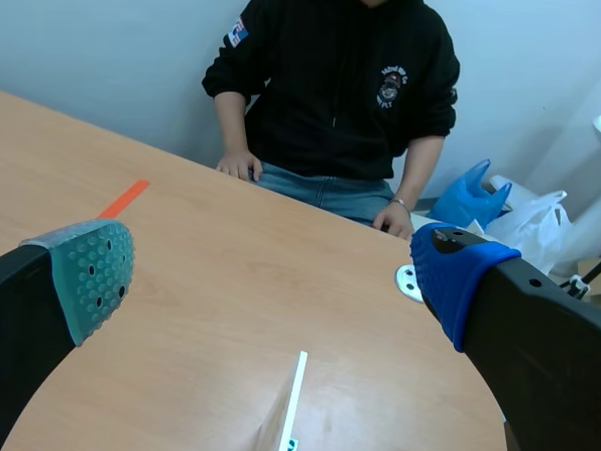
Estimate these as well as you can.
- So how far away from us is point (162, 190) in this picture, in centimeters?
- about 63 centimeters
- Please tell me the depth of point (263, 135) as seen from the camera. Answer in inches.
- about 39 inches
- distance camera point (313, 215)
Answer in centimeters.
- about 67 centimeters
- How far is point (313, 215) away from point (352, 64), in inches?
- about 16 inches
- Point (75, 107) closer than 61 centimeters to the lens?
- no
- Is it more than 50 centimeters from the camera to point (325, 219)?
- yes
